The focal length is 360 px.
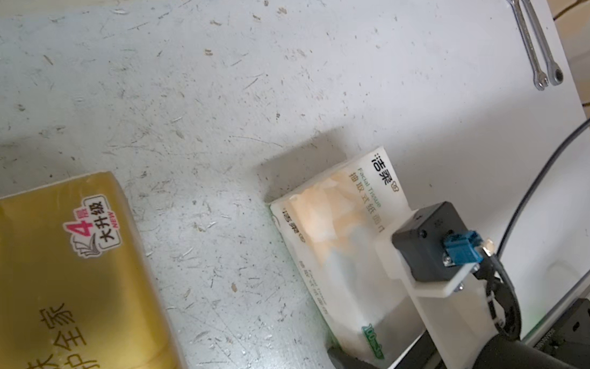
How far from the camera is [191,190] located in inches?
10.44

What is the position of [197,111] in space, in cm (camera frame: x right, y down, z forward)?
(-6.9, -4.9, 27.7)

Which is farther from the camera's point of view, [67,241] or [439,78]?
[439,78]

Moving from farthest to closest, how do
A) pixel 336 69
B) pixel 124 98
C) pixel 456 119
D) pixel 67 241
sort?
pixel 456 119, pixel 336 69, pixel 124 98, pixel 67 241

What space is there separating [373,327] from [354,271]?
0.04 meters

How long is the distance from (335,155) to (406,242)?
13.2cm

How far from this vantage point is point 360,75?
33.7 centimetres

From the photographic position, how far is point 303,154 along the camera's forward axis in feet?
0.99

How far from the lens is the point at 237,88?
29.1 centimetres

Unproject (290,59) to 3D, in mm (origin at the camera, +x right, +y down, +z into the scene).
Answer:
(-2, -98, 313)

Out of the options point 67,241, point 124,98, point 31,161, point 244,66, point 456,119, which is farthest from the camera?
point 456,119

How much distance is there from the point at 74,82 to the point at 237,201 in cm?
12.3

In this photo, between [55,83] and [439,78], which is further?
[439,78]

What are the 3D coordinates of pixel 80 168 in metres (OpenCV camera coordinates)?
(-0.132, -0.008, 0.244)

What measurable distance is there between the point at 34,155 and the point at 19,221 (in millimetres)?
86

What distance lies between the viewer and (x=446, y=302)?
19.7 centimetres

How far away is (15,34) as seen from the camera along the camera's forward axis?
24.5cm

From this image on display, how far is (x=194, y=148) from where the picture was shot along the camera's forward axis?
271mm

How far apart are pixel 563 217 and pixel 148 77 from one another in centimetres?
48.0

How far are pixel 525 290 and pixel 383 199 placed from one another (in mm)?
239

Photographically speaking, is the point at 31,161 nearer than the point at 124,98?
Yes

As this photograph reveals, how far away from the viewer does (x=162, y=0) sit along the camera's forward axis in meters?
0.28

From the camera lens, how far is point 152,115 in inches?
10.44
